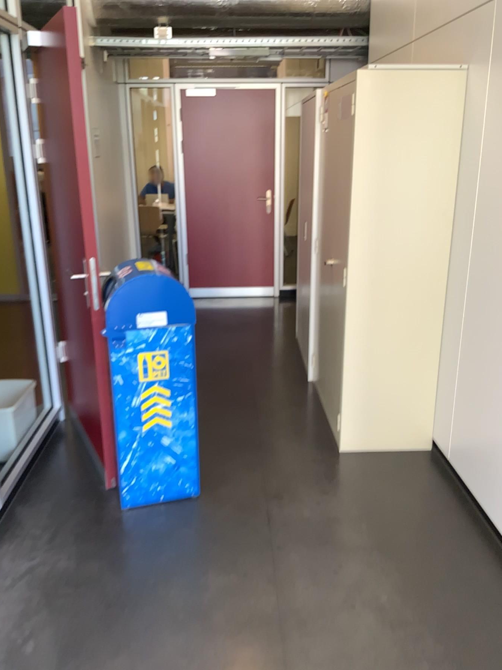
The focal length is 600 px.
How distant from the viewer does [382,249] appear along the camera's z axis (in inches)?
115

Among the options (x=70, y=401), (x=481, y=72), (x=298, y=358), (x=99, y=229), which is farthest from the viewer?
(x=298, y=358)

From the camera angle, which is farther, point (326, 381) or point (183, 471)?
point (326, 381)

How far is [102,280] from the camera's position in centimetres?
264

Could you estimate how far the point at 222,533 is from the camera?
2591 mm

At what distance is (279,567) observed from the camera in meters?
2.38

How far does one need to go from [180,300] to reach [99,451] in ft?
3.08

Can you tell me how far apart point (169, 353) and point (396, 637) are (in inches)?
53.9

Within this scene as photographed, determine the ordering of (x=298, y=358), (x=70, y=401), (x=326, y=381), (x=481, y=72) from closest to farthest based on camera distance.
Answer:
(x=481, y=72) < (x=70, y=401) < (x=326, y=381) < (x=298, y=358)

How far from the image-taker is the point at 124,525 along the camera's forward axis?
2.66 metres

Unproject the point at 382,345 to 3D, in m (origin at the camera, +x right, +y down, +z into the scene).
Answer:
(0.67, 0.05, 3.07)

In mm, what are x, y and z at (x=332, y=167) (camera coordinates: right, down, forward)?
(382, -785, 2830)

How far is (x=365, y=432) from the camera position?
10.5 ft

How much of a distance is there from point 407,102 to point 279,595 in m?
2.16

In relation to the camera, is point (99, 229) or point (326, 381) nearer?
point (99, 229)

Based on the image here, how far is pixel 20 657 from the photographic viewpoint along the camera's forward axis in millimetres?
1972

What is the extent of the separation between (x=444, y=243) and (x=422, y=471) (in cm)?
115

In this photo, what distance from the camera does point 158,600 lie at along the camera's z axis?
2.20 meters

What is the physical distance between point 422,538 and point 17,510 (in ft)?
5.90

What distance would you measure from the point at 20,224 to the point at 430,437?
8.05ft

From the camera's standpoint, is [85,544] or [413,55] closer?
[85,544]

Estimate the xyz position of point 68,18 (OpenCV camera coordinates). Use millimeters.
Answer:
(-702, -1214, 2316)

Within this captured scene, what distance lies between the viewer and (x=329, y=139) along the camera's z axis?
2.80m
